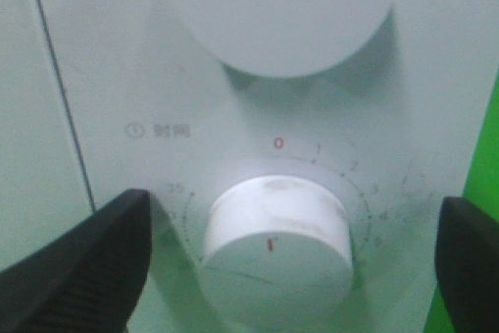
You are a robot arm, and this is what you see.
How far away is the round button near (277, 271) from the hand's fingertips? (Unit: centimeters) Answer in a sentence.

From the fingertips, the distance to the round button near (277, 271) comes to 1.3 centimeters.

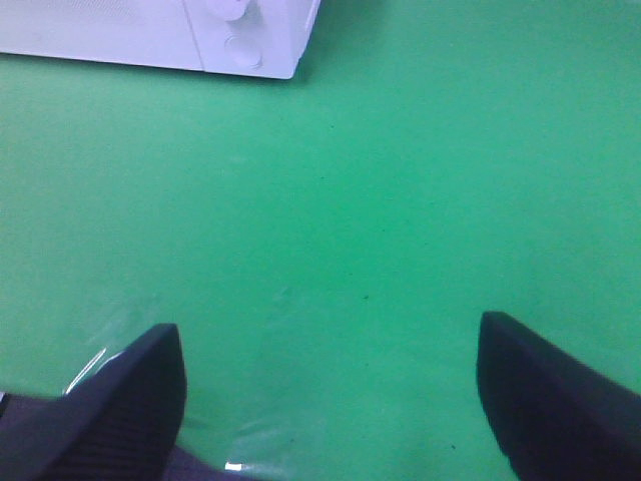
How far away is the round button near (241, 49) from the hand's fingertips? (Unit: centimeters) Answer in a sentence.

From the fingertips, the distance to the round button near (241, 49) comes to 39.9 centimeters.

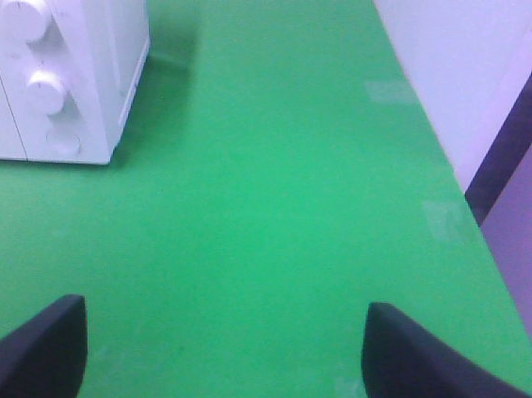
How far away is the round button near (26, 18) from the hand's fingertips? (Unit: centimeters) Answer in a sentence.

From the fingertips, the distance to the round button near (26, 18) comes to 37.6 centimeters.

